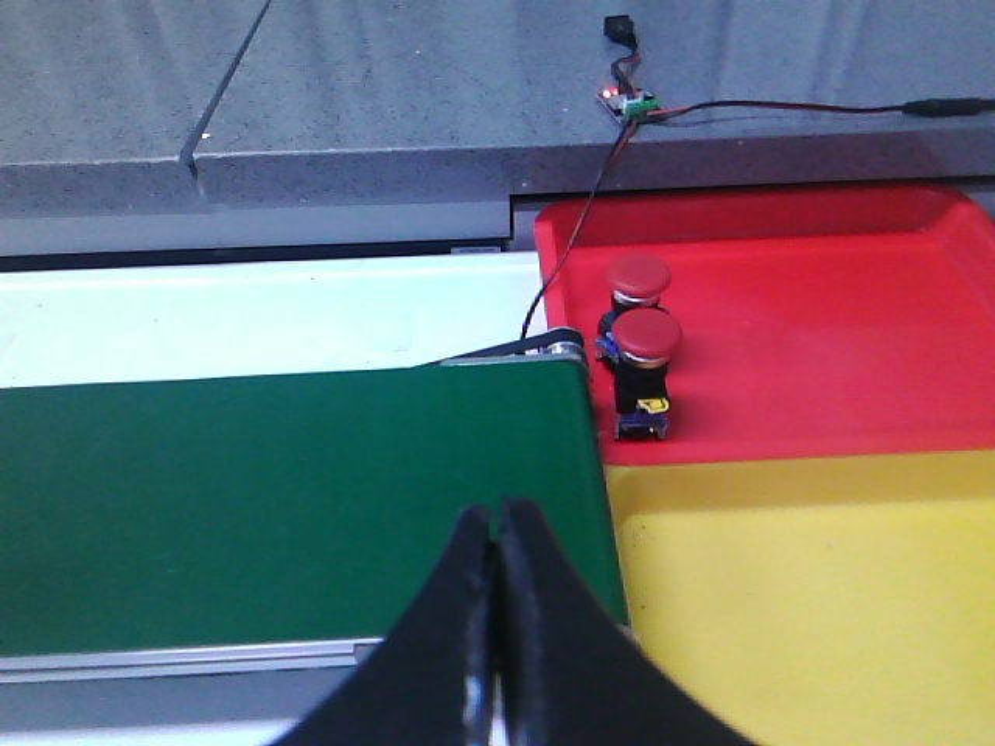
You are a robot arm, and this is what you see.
Grasp planning: width of the red button located at [647, 333], in millimetres? Return JSON.
Answer: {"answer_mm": 36}
Determine whether the red button located at [647, 333] or the red tray located at [834, 306] is closer to the camera. Return JSON.
Answer: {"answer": "red button"}
